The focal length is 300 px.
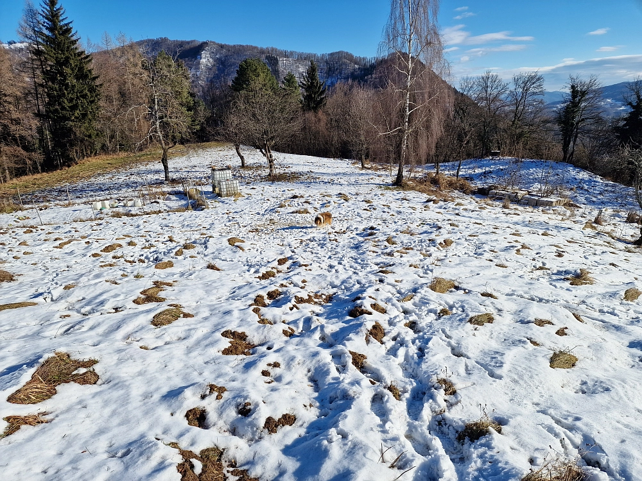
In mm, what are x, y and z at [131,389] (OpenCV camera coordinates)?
(-2063, 1623, 3307)

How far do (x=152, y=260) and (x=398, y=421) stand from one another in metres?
6.91

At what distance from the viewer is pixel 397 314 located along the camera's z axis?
5188mm

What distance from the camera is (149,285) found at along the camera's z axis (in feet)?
20.0

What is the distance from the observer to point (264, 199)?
46.7ft

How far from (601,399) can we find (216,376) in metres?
4.40

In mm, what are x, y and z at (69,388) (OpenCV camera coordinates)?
(-2661, 1566, 3219)

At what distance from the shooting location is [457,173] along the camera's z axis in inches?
851

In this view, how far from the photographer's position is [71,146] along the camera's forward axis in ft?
96.1

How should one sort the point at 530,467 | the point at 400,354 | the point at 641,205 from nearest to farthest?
1. the point at 530,467
2. the point at 400,354
3. the point at 641,205

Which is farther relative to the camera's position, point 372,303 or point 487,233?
point 487,233

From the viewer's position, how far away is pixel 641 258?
8.70 metres

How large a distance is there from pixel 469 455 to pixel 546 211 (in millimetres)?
15234

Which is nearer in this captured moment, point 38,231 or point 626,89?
point 38,231

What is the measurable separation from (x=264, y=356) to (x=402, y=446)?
1.98 metres

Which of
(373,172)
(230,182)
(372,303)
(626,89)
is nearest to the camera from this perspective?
(372,303)

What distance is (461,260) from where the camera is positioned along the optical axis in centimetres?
751

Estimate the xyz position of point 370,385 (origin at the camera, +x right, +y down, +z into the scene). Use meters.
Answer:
(0.59, 1.74, 3.64)

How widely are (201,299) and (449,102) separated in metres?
16.3

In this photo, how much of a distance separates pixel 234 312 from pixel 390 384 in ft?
9.15

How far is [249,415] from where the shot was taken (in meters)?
3.13

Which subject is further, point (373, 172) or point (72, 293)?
point (373, 172)

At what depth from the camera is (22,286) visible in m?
5.98
